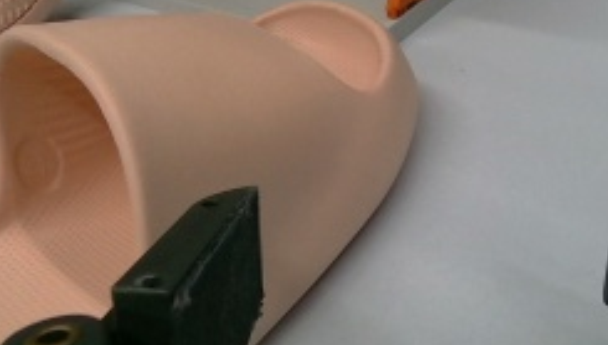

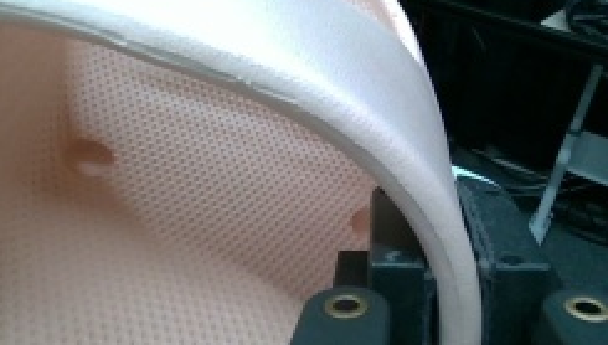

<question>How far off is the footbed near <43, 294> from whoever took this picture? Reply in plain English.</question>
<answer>From where the picture was taken, the footbed near <43, 294> is about 150 millimetres away.</answer>
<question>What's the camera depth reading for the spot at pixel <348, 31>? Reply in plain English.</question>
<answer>The spot at pixel <348, 31> sits 86 millimetres from the camera.</answer>
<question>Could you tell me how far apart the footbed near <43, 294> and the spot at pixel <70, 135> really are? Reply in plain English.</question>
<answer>The distance from the footbed near <43, 294> to the spot at pixel <70, 135> is 47 millimetres.</answer>
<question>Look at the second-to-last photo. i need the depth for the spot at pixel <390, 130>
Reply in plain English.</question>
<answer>Seen from the camera, the spot at pixel <390, 130> lies at a depth of 186 millimetres.</answer>
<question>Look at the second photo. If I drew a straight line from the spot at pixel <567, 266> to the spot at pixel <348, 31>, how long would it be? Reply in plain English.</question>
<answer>The Euclidean distance from the spot at pixel <567, 266> to the spot at pixel <348, 31> measures 1792 millimetres.</answer>
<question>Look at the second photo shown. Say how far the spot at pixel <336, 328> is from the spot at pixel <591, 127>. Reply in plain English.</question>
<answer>The direct distance between the spot at pixel <336, 328> and the spot at pixel <591, 127> works out to 1823 millimetres.</answer>
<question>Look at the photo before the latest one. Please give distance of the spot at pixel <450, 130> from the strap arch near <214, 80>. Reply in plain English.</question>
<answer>Measured in 3D, the distance from the spot at pixel <450, 130> to the strap arch near <214, 80> is 108 millimetres.</answer>
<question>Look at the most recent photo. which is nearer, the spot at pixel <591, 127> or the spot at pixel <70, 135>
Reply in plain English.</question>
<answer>Of the spot at pixel <591, 127> and the spot at pixel <70, 135>, nearest the camera position is the spot at pixel <70, 135>.</answer>
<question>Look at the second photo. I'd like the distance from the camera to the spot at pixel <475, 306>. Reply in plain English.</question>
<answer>The picture puts the spot at pixel <475, 306> at a depth of 73 millimetres.</answer>
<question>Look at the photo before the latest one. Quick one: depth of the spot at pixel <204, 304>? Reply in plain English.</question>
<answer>From where the picture was taken, the spot at pixel <204, 304> is about 76 millimetres away.</answer>
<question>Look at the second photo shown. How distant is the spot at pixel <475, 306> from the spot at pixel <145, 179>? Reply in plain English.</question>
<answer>The vector from the spot at pixel <145, 179> to the spot at pixel <475, 306> has a length of 126 millimetres.</answer>
